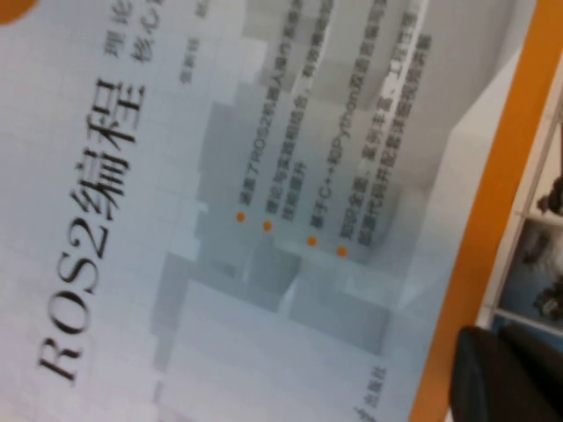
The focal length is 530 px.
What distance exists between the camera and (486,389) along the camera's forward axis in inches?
3.53

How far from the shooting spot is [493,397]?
0.09 m
